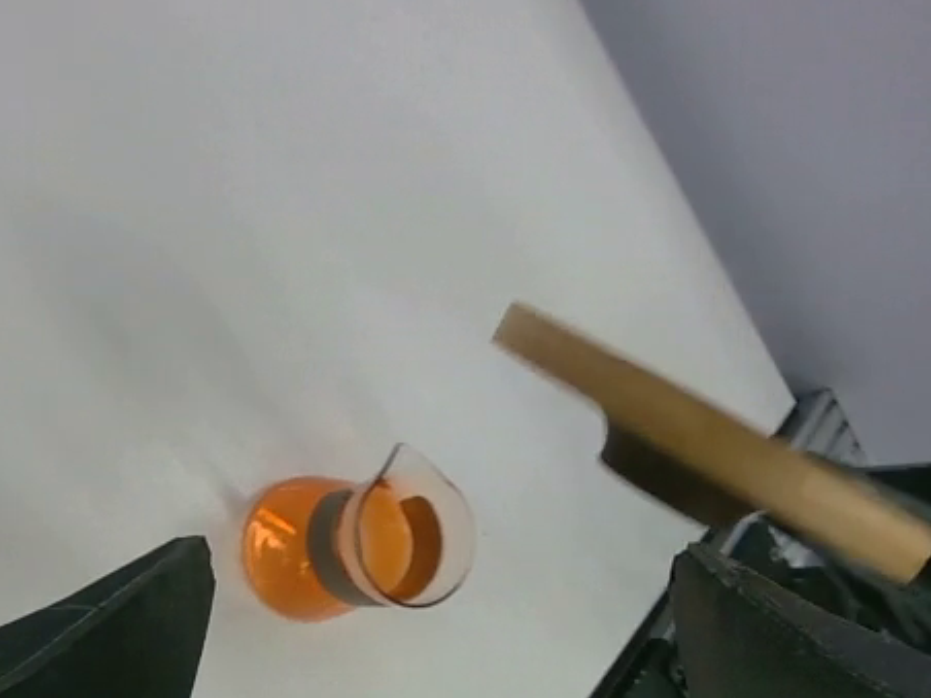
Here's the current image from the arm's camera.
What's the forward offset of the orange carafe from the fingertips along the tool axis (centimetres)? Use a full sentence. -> The forward distance from the fingertips along the gripper's axis to the orange carafe is 14.8 cm.
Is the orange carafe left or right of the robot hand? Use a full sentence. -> To bring the tool in line with the orange carafe, nudge it left.
